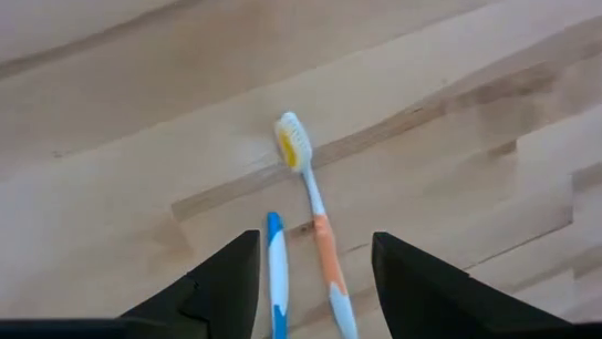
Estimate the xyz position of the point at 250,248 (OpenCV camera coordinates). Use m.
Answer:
(-0.013, 0.020, 0.090)

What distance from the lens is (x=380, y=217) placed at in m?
0.238

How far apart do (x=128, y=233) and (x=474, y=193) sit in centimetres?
22.5

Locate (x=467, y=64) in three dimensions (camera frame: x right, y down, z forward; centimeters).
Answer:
(10.0, -6.3, 22.1)

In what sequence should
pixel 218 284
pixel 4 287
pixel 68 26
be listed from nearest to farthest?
1. pixel 218 284
2. pixel 68 26
3. pixel 4 287

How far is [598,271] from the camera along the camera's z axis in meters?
0.311

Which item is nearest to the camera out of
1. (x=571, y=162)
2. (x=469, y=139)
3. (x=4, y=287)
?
(x=4, y=287)

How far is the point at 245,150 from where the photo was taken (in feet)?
0.660

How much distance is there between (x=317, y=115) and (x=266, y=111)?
0.030 meters

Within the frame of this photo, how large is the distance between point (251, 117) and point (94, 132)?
0.266ft

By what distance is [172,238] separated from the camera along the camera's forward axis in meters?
0.205

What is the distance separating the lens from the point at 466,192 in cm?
25.0

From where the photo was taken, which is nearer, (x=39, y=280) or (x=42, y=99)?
(x=42, y=99)

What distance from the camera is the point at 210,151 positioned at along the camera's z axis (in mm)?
196

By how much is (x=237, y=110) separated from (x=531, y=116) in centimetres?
19.5

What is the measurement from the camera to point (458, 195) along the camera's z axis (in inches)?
9.81

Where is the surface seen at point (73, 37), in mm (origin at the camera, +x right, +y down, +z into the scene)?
(-107, -62, 164)

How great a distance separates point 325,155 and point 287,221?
0.047 metres

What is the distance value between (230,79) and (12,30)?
0.328 feet

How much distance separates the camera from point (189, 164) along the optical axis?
0.195 m

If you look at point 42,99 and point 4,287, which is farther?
point 4,287

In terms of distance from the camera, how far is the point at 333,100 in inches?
8.12
